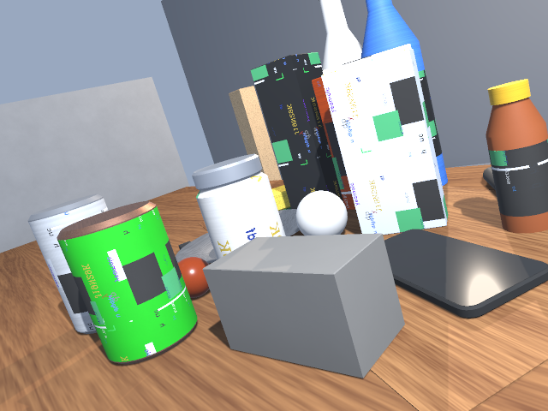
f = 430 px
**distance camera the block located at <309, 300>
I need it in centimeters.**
approx. 23.7 centimetres

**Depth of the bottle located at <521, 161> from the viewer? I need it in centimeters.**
approx. 32.6 centimetres

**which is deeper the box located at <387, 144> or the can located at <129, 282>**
the box

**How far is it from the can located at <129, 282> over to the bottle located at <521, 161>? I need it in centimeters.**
approx. 31.1 centimetres

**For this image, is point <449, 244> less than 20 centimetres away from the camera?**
no

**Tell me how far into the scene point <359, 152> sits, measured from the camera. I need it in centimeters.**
approx. 42.4 centimetres

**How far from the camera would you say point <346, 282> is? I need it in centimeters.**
approx. 22.6 centimetres

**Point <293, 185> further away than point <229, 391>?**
yes

